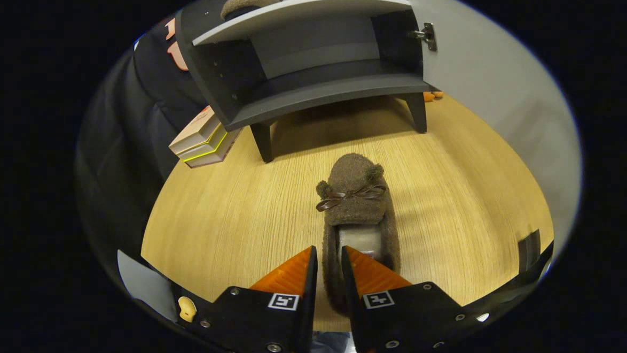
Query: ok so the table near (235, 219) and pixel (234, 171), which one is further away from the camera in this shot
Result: Pixel (234, 171)
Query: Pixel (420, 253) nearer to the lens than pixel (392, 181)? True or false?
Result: True
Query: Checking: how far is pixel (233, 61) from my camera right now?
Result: 26.1 cm
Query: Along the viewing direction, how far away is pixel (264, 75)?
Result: 42.3 cm
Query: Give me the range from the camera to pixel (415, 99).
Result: 24.1 cm
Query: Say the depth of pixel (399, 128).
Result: 31.1 cm
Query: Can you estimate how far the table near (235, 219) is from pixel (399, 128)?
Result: 37.1 cm
